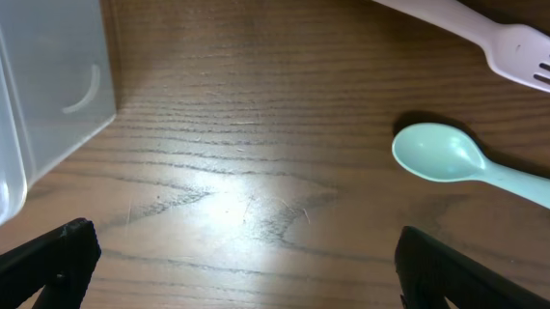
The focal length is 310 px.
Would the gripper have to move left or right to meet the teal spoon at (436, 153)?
Right, judging by the image.

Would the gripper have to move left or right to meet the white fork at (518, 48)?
Right, judging by the image.

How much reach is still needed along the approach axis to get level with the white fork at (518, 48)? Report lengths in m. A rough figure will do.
0.09 meters in the pointing direction.

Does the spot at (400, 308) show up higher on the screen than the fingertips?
No.

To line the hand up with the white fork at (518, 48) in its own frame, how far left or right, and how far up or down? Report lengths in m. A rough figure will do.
The gripper should go 0.14 meters to the right and 0.04 meters up.

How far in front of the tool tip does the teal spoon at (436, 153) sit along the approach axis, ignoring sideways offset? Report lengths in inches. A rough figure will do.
Something like 3 inches.

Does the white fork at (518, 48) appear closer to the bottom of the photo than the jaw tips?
No.

